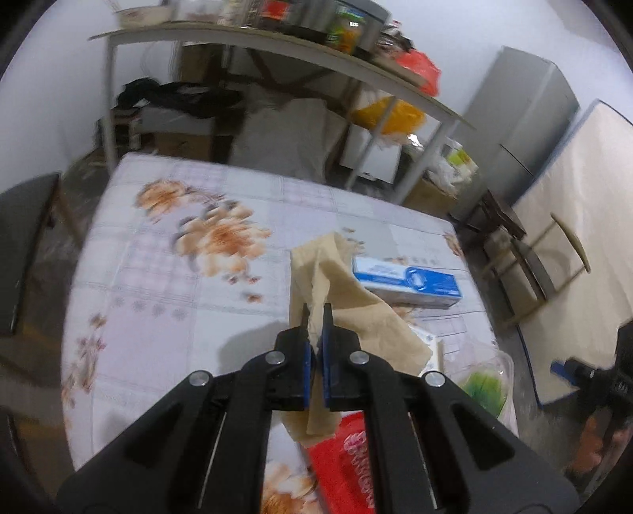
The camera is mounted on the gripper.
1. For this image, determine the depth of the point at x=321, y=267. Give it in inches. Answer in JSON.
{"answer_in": 4.9}
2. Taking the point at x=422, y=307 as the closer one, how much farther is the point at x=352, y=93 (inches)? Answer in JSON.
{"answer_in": 34.4}
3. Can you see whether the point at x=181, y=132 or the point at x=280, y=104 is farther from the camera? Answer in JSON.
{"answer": "point at x=280, y=104"}
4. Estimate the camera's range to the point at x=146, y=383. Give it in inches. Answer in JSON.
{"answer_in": 6.2}
